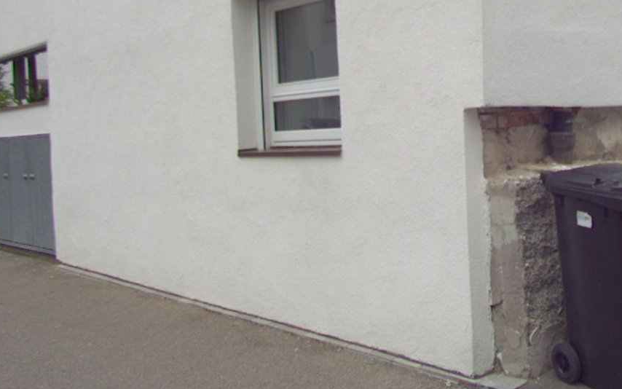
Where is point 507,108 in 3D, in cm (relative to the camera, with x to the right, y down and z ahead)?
(106, -45, 381)

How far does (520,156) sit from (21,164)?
644cm

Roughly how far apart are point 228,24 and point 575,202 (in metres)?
2.95

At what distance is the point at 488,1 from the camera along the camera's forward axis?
3.50 meters

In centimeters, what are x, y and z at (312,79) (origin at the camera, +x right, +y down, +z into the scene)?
(2, -78, 504)

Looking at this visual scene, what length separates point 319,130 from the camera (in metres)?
5.77

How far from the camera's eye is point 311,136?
5.06 meters

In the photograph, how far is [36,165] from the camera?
27.3ft

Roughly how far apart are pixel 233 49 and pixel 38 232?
13.5 ft

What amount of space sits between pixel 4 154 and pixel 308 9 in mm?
4951

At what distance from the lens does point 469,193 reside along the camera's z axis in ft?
12.1

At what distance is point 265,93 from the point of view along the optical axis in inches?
215

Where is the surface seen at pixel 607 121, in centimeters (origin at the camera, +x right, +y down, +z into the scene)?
(176, -41, 409)

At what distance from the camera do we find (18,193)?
891 centimetres

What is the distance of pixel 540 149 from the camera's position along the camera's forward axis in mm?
3915

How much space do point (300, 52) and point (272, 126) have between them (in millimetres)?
637

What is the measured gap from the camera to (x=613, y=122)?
4.10 metres

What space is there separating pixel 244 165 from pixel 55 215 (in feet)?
11.3

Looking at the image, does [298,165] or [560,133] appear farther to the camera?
[298,165]
